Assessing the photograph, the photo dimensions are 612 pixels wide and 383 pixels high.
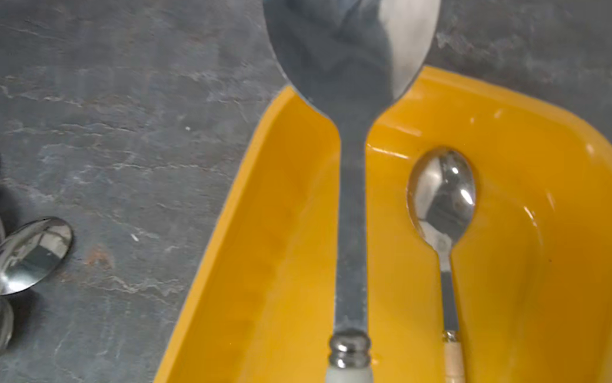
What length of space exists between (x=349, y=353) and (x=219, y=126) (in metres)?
0.212

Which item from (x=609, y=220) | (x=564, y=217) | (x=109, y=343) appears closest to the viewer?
(x=609, y=220)

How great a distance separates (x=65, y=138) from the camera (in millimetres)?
286

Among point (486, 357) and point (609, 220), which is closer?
point (609, 220)

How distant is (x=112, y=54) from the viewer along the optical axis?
29.6 centimetres

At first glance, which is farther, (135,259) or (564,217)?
(135,259)

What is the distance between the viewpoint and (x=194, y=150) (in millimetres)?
264

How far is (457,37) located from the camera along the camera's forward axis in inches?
9.85

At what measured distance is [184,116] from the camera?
27.2 centimetres

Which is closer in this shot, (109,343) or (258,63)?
(109,343)

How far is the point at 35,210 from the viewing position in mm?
275

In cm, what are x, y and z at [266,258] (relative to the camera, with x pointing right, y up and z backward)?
(-2.0, -3.4, -21.0)

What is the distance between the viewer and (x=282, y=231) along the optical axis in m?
0.217

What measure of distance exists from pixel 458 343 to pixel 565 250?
0.070 metres

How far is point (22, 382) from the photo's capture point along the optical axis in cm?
24.6

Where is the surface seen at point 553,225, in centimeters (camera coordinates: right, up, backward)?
(12.9, -1.6, -19.3)

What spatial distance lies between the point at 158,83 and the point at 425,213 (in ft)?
0.636

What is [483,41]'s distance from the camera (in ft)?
0.807

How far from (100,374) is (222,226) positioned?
137mm

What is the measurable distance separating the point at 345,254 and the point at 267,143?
107mm

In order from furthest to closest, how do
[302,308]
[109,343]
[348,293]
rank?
1. [109,343]
2. [302,308]
3. [348,293]

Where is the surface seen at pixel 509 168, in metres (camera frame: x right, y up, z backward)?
(0.107, 0.011, -0.198)

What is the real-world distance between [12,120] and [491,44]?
32.0 cm
